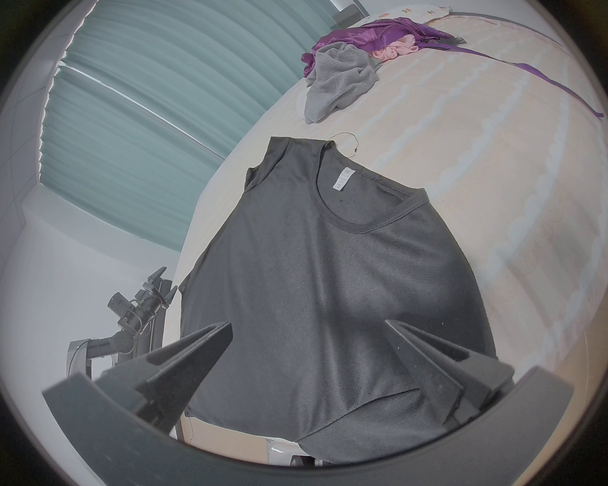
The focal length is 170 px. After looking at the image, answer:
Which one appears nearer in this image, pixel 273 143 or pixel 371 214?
pixel 371 214

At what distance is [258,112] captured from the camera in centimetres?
115.3

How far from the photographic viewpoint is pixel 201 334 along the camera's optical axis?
69 mm

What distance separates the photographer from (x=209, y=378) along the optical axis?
0.743 feet

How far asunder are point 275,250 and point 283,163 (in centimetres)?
19.4

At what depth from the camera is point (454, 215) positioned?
10.3 centimetres

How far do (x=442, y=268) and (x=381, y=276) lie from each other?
0.047m

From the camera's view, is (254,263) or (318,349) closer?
(318,349)

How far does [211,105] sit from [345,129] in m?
1.467

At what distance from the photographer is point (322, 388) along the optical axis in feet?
0.371

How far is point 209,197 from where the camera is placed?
0.862 meters

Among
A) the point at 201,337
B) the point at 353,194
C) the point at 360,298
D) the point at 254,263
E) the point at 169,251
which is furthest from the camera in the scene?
the point at 169,251

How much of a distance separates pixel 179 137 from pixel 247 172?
1.428 metres

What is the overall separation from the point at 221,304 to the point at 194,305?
0.173 metres

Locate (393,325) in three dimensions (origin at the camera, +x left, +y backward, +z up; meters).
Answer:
(-0.050, -0.079, -0.046)

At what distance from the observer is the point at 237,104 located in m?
1.062

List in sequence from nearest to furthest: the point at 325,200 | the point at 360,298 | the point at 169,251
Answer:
the point at 360,298, the point at 325,200, the point at 169,251

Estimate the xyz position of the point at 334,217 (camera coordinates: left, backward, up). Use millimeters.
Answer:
(-34, -182, 28)

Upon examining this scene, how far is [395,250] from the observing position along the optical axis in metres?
0.125

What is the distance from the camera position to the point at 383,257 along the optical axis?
0.130 meters

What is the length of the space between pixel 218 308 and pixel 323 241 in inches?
9.67

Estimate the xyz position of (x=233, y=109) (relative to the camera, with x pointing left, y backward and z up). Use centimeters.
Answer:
(58.5, -108.2, 111.4)

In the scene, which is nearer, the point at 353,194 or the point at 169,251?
the point at 353,194
